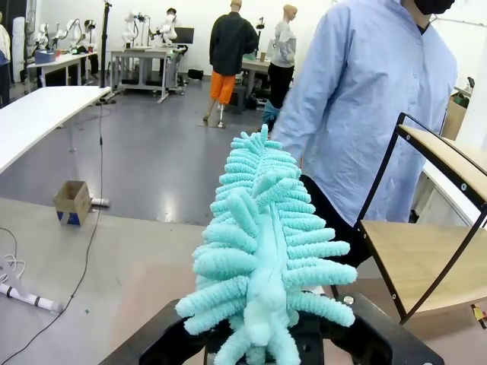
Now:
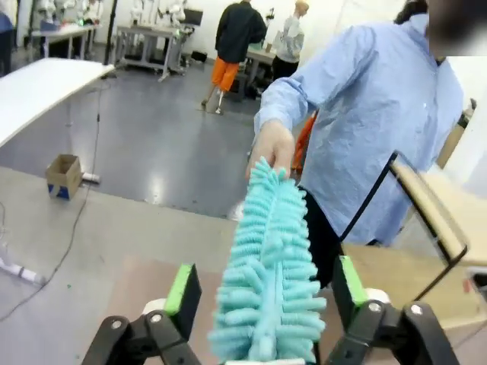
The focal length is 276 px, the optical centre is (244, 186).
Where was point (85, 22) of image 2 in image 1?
[79, 50]
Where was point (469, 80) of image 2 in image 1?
[464, 60]
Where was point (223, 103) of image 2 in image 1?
[224, 117]
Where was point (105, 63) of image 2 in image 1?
[102, 86]
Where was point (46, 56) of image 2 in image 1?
[43, 87]
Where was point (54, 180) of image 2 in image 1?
[62, 207]
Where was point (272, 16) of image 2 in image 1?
[263, 25]
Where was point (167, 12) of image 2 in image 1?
[157, 32]
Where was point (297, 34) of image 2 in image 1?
[288, 38]
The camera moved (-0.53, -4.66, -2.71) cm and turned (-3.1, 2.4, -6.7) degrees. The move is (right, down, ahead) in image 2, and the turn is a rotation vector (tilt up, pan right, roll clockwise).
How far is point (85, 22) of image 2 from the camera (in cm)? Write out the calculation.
In image 1: (79, 50)
Lens distortion: too large to triangulate
Depth ≈ 291.0 cm
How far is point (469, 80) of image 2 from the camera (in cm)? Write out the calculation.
In image 1: (464, 60)
Lens distortion: too large to triangulate
Depth ≈ 248.3 cm
